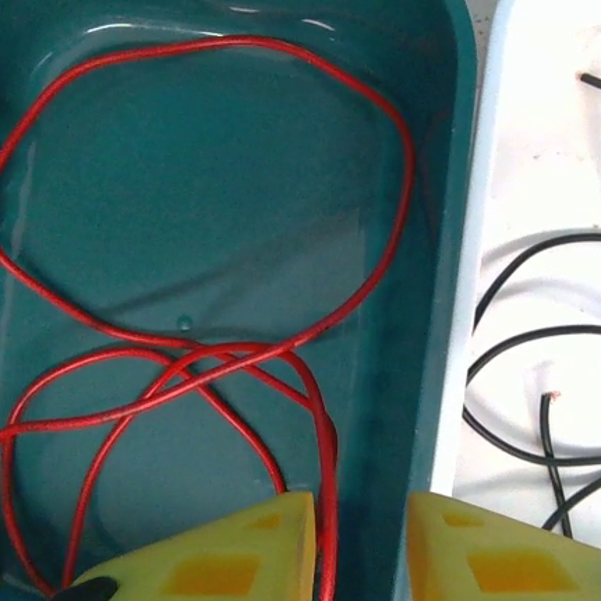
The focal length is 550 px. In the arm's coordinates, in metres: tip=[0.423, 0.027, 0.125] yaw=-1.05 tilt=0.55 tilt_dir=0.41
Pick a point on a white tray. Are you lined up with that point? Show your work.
White tray: pixel (554, 162)
Where the gripper would land: (342, 440)
Gap right in the picture ≈ 0.082 m
Gap up in the picture ≈ 0.101 m
Picture right, in the arm's axes = (cos(yaw), sin(yaw)) = (cos(-1.05), sin(-1.05)) = (0.498, -0.867)
Picture up, in the arm's axes = (-sin(yaw), cos(yaw)) = (0.867, 0.498)
Move = gap right × picture right + gap up × picture up = 0.082 × (0.498, -0.867) + 0.101 × (0.867, 0.498) = (0.128, -0.021) m
Target = tip + move = (0.423, 0.027) + (0.128, -0.021) = (0.551, 0.006) m
Length of the move = √(0.128² + (-0.021)²) = 0.130 m
Lined up (within 0.02 m)? 0.130 ≥ 0.02, so no
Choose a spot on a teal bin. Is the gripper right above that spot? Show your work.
Teal bin: pixel (207, 197)
Where the gripper would land: (342, 440)
Gap right in the picture ≈ -0.047 m
Gap up in the picture ≈ 0.087 m
Picture right, in the arm's axes = (cos(yaw), sin(yaw)) = (cos(-1.05), sin(-1.05)) = (0.498, -0.867)
Picture up, in the arm's axes = (-sin(yaw), cos(yaw)) = (0.867, 0.498)
Move = gap right × picture right + gap up × picture up = -0.047 × (0.498, -0.867) + 0.087 × (0.867, 0.498) = (0.052, 0.084) m
Target = tip + move = (0.423, 0.027) + (0.052, 0.084) = (0.475, 0.111) m
Length of the move = √(0.052² + 0.084²) = 0.099 m
Lined up (within 0.02 m)? 0.099 ≥ 0.02, so no
